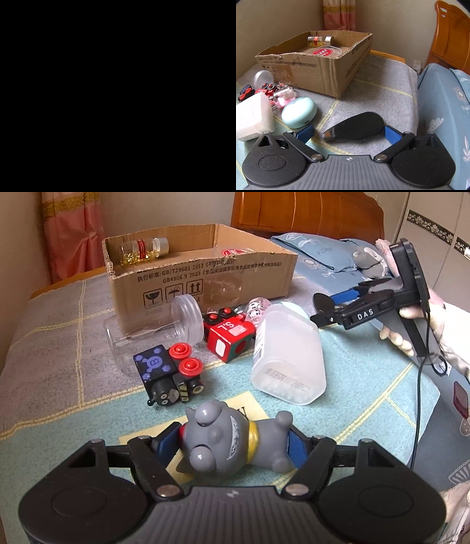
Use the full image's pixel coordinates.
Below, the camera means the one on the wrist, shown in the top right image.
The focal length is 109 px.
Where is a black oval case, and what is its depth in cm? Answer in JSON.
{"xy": [355, 127], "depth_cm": 13.2}
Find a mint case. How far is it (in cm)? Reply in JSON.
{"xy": [299, 112], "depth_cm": 14.3}
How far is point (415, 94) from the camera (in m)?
0.22
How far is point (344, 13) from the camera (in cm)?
58.6
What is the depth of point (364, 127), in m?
0.13
